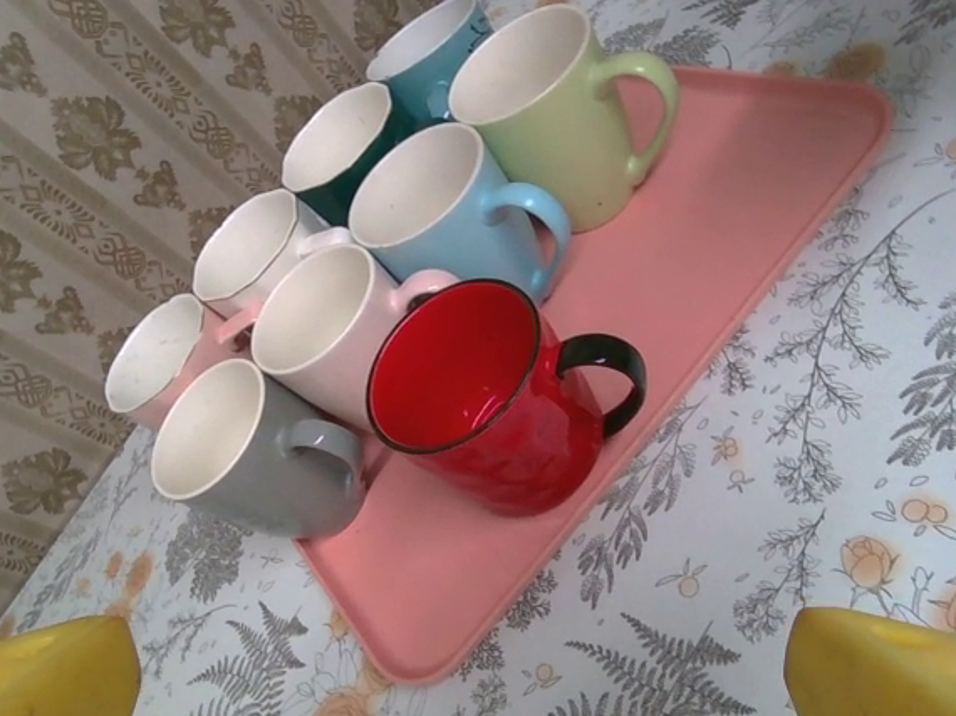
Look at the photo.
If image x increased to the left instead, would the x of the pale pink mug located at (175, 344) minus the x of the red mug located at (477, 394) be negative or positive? positive
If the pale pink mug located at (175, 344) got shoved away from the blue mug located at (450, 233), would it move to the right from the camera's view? no
